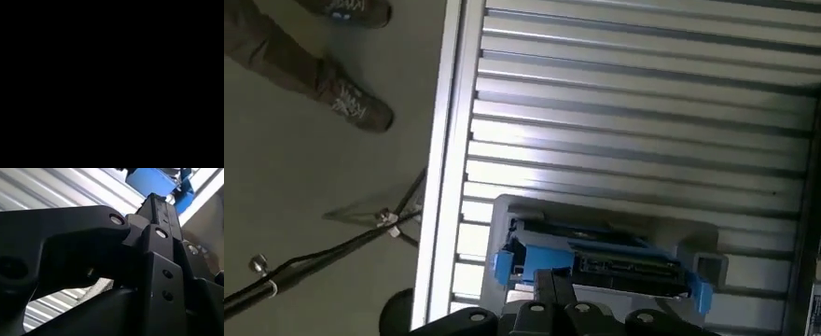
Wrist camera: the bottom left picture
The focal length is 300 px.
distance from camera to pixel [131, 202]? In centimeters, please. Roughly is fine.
37cm

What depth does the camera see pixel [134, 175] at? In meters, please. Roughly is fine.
0.18m

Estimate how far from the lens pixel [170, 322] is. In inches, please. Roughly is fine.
3in

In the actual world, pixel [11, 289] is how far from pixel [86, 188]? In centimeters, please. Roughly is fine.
31cm

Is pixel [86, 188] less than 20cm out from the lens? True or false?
false

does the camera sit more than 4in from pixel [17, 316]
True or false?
false

